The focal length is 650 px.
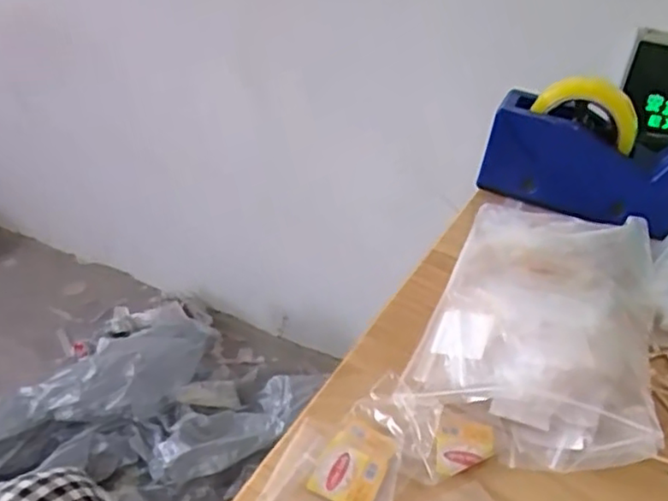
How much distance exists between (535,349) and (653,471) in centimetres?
11.1

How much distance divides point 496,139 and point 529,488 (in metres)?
0.39

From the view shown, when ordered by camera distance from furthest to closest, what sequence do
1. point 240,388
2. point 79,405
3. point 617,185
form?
point 240,388
point 79,405
point 617,185

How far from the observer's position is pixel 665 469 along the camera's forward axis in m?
0.44

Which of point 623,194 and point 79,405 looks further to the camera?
point 79,405

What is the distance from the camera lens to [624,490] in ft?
1.39

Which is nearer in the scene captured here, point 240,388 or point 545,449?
point 545,449

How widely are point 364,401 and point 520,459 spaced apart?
114 mm

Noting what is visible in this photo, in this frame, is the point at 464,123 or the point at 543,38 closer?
the point at 543,38

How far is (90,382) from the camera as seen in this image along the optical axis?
95.0 cm

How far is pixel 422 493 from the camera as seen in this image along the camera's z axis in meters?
0.42

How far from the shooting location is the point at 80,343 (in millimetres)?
1148

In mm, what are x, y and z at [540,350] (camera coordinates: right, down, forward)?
(148, 72, 462)

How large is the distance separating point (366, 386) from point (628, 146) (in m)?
0.37

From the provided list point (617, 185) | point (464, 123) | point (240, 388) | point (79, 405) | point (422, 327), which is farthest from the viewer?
point (464, 123)

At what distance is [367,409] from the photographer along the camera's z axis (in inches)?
18.25

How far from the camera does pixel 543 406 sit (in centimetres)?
44.6

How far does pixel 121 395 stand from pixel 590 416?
71.4cm

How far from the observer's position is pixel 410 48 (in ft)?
3.42

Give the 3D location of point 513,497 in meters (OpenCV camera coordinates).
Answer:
(0.117, 0.160, 0.419)

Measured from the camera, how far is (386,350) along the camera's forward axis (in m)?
0.51

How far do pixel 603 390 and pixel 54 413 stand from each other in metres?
0.79

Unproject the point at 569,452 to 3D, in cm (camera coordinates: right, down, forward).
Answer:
(16.0, 13.8, 43.9)
